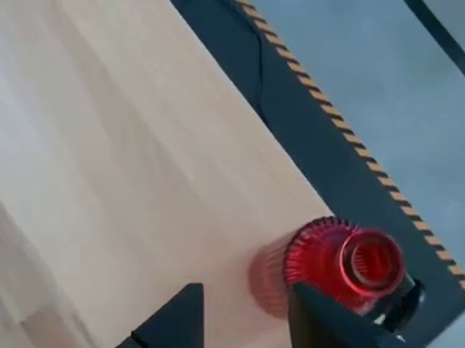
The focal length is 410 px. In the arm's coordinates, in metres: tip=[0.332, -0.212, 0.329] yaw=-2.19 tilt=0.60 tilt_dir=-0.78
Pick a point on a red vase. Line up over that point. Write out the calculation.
Red vase: pixel (343, 266)
Spot straight below the gripper: (196, 315)
Gap right in the image ≈ 0.057 m
Gap up in the image ≈ 0.018 m
Image right, in the arm's axes = (cos(yaw), sin(yaw)) = (cos(-2.19), sin(-2.19)) = (-0.580, -0.814)
Image up, in the arm's axes = (-sin(yaw), cos(yaw)) = (0.814, -0.580)
Move = gap right × image right + gap up × image up = 0.057 × (-0.580, -0.814) + 0.018 × (0.814, -0.580) = (-0.018, -0.057) m
New position = tip + move = (0.332, -0.212) + (-0.018, -0.057) = (0.314, -0.269) m
Distance to move = √((-0.018)² + (-0.057)²) = 0.060 m
Lined up before moving (within 0.02 m)? 0.060 ≥ 0.02, so no
